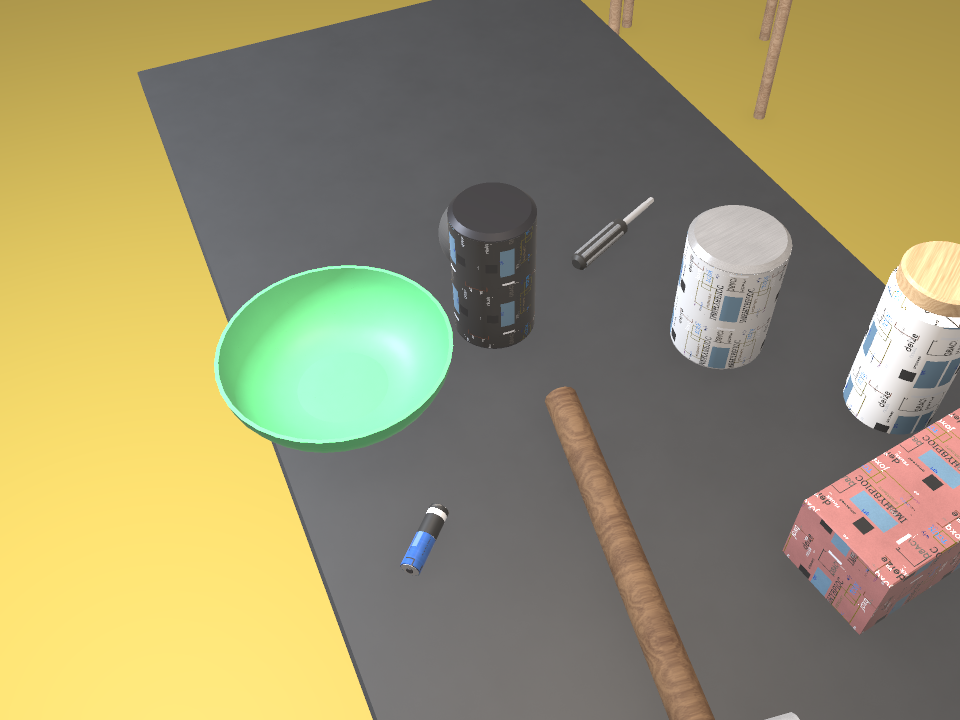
Which of the can seen at 493,263 or the spot at pixel 937,558 is the shorter distance from the camera?
(1) the can seen at 493,263
(2) the spot at pixel 937,558

2

How much distance separates the camera from the bowl seen at 334,358?
(1) 492 mm
(2) 739 mm

2

Under 600 mm from the camera, the spot at pixel 299,208?
(1) No
(2) Yes

1

Give me the range from the camera to the battery seen at 424,539.
(1) 344 mm
(2) 616 mm

2

